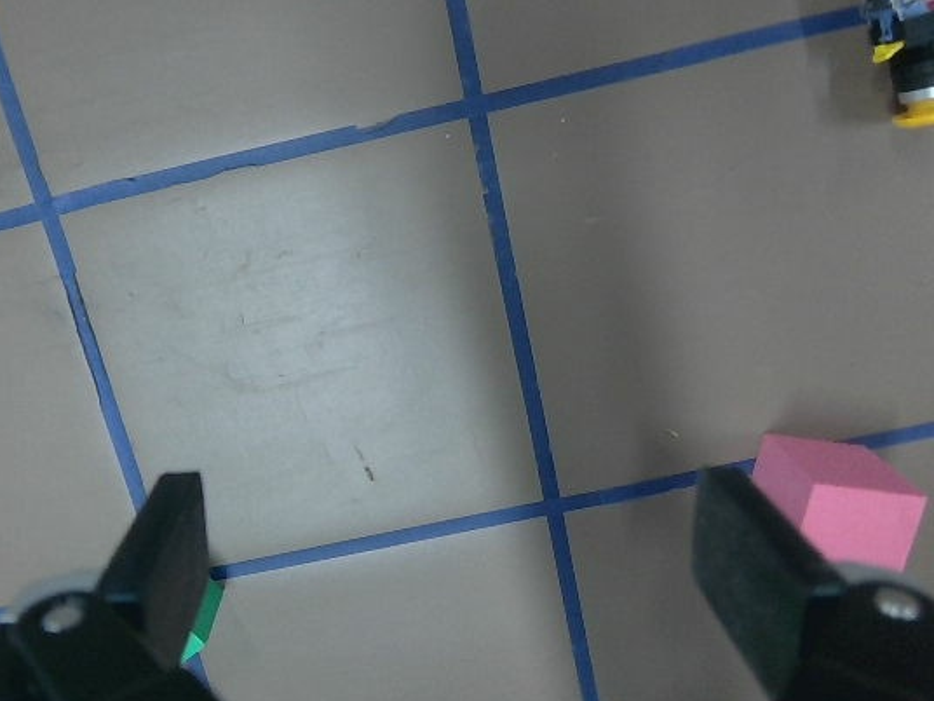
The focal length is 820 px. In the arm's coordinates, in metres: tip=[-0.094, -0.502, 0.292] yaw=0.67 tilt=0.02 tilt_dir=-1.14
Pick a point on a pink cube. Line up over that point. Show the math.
Pink cube: at (858, 511)
Spot straight below the gripper: (426, 237)
Offset right in the image: about 0.215 m
Offset up in the image: about -0.135 m
Image right, in the arm's axes = (cos(yaw), sin(yaw)) = (cos(0.67), sin(0.67)) = (0.784, 0.621)
Image up, in the arm's axes = (-sin(yaw), cos(yaw)) = (-0.621, 0.784)
Move = offset right * image right + offset up * image up = 0.215 * (0.784, 0.621) + (-0.135) * (-0.621, 0.784) = (0.252, 0.028) m
New position = tip + move = (-0.094, -0.502) + (0.252, 0.028) = (0.158, -0.474) m
Distance to move = sqrt(0.252^2 + 0.028^2) = 0.254 m
Lined up to begin with (within 0.02 m)? 0.254 >= 0.02, so no
